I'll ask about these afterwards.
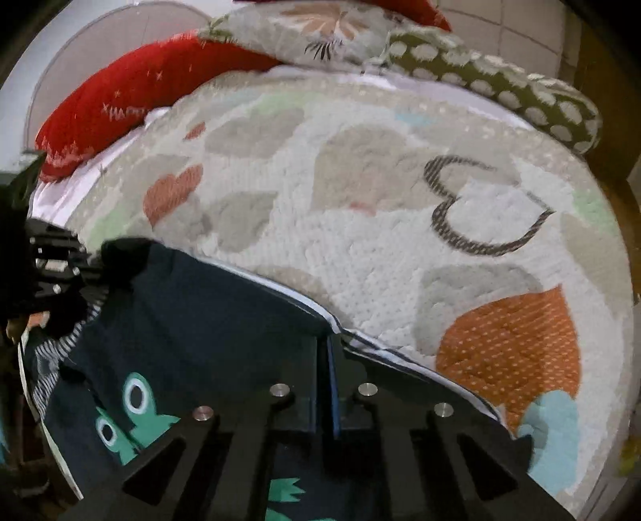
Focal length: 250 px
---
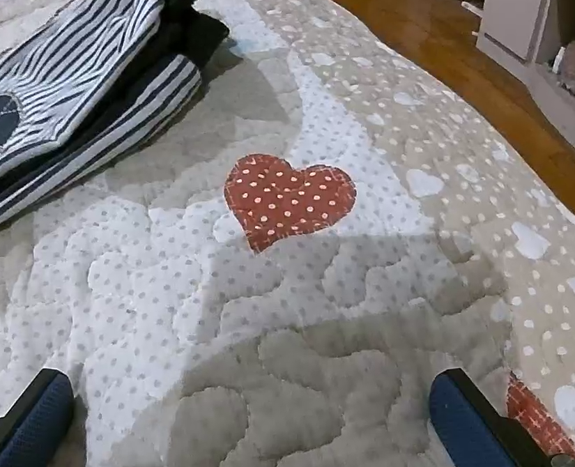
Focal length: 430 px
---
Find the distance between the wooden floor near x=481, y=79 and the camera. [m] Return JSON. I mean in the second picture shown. {"value_m": 1.242}
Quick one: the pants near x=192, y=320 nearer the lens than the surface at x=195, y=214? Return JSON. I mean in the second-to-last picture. {"value": true}
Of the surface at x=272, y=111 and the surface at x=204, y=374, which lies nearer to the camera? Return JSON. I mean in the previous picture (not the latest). {"value": "surface at x=204, y=374"}
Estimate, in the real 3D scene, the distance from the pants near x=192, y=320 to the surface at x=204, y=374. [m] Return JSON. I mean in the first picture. {"value_m": 0.035}
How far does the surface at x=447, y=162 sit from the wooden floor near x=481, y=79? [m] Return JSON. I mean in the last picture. {"value_m": 1.314}
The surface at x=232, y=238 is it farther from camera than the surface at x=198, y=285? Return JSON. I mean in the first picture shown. {"value": true}
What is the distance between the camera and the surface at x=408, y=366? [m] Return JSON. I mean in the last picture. {"value_m": 0.104}
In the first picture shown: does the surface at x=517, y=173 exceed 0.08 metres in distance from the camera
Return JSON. {"value": true}
